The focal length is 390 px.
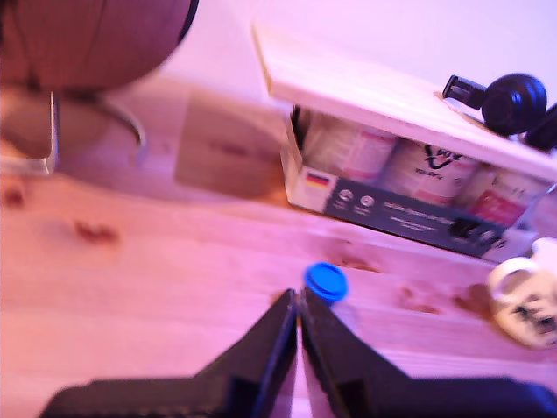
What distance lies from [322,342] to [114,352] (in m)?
0.208

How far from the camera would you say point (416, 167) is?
457 mm

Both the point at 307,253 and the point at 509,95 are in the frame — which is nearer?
the point at 307,253

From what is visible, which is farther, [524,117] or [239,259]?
[524,117]

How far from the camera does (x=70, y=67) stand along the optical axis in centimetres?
33.4

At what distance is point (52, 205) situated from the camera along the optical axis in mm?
347

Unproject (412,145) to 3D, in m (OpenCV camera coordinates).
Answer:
(0.152, -0.073, 0.451)

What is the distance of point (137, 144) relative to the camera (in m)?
0.475

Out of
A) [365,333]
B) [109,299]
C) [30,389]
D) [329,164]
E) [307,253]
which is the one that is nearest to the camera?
[30,389]

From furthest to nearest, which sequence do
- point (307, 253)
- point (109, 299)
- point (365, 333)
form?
1. point (307, 253)
2. point (365, 333)
3. point (109, 299)

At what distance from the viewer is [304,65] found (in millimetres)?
447

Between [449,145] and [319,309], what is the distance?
0.351m

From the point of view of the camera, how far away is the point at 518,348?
389 mm

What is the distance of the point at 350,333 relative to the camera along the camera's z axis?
97 millimetres

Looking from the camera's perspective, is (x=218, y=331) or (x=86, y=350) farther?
(x=218, y=331)

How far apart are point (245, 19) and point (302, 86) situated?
0.390 meters

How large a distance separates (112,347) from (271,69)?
10.67 inches

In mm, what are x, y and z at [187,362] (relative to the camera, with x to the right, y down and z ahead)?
(-60, 102, 264)

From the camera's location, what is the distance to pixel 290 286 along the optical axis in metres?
0.355

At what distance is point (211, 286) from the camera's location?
32.6cm

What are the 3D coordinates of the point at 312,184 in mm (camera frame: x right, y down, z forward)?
(39, -28, 452)

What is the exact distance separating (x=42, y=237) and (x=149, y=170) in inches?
5.72

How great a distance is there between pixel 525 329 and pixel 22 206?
0.481 m
